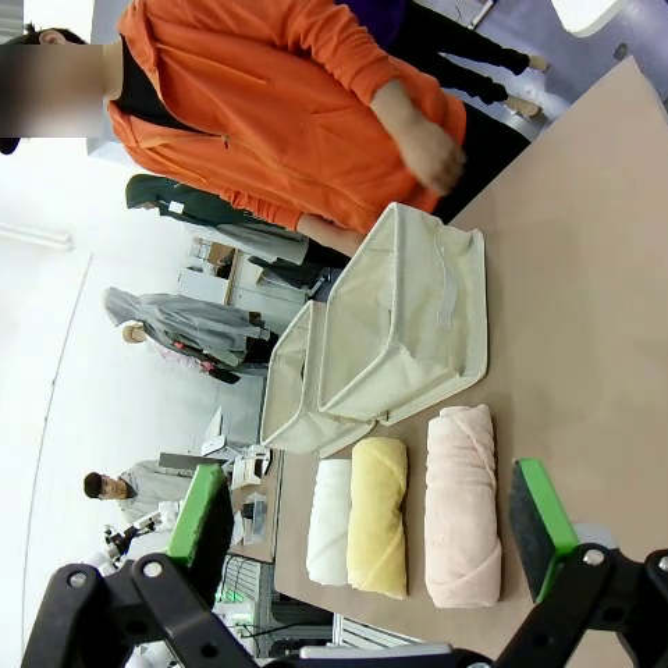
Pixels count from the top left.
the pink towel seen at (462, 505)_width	75 millimetres
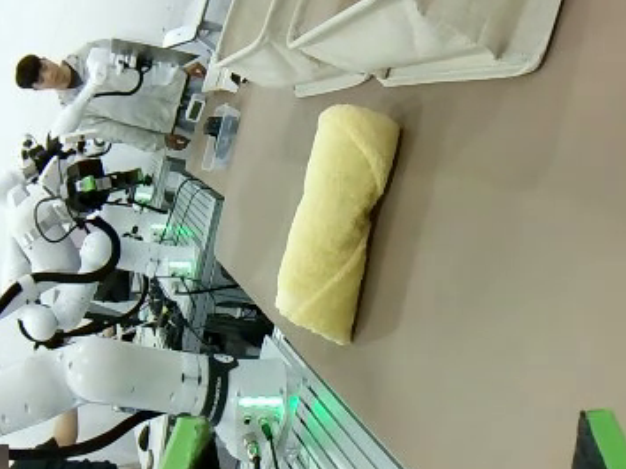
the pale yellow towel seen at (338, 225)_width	72 millimetres
